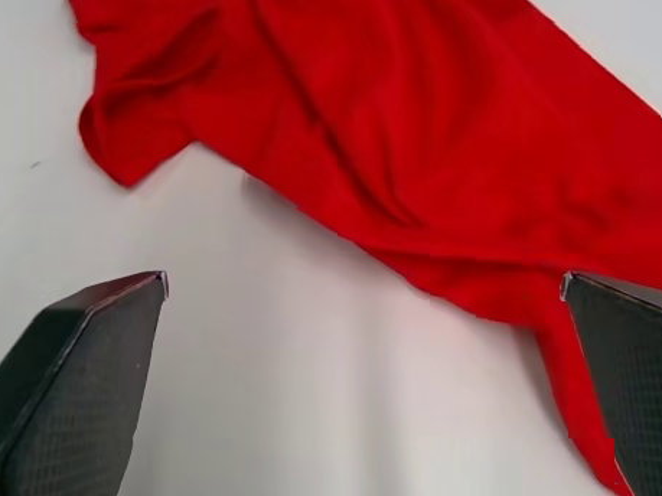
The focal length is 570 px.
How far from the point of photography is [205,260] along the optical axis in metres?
0.231

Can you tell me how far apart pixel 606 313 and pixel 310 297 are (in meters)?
0.141

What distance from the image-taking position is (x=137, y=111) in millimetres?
267

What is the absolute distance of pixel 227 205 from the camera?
0.246 m

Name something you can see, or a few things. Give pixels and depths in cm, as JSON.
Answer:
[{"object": "shirt", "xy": [410, 100], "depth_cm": 26.9}]

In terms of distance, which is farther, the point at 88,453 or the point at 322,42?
the point at 322,42

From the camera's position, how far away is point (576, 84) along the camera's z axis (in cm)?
28.5

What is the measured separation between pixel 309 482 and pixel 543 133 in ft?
0.607

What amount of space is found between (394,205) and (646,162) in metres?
0.122

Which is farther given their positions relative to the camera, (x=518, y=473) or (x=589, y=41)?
(x=589, y=41)

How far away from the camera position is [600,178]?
250mm

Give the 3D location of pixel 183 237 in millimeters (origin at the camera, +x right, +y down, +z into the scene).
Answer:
(-62, -5, 237)

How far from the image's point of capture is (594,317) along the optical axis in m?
0.094

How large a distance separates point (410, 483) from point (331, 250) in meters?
0.093

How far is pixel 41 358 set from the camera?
0.066 metres

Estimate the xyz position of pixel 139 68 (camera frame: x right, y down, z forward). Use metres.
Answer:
(-0.095, -0.088, 0.275)

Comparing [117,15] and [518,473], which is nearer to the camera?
[518,473]

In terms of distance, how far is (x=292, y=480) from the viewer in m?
0.184
